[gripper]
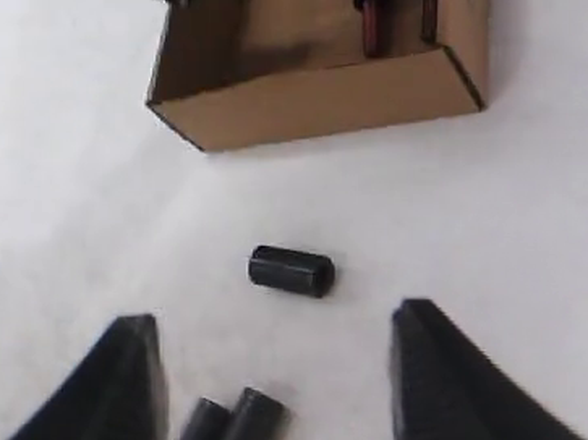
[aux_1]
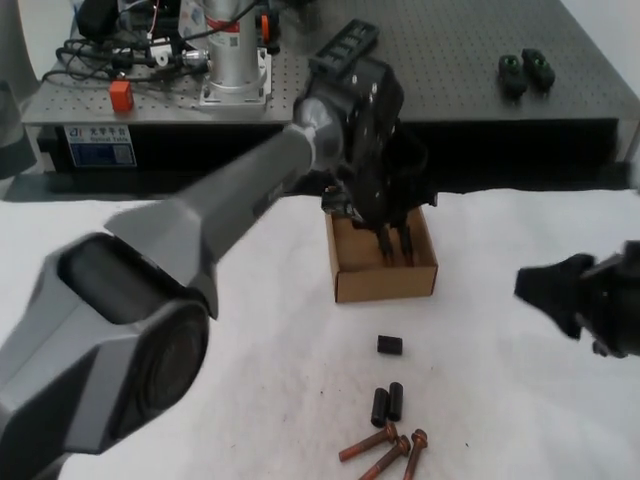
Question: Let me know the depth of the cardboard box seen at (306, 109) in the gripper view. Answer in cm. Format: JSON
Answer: {"answer_cm": 35.1}

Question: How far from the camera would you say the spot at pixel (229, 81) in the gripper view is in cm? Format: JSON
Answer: {"answer_cm": 41.3}

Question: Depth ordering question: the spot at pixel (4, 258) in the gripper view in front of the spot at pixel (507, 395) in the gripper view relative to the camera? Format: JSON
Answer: {"answer": false}

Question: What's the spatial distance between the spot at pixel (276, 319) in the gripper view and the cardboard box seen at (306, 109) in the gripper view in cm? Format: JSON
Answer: {"answer_cm": 9.3}

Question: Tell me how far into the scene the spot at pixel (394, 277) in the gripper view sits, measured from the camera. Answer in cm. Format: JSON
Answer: {"answer_cm": 31.4}

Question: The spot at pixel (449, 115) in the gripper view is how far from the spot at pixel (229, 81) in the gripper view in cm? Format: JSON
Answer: {"answer_cm": 13.1}

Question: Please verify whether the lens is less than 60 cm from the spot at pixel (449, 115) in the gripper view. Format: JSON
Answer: {"answer": true}

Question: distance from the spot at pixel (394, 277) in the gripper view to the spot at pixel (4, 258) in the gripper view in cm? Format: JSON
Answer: {"answer_cm": 21.6}

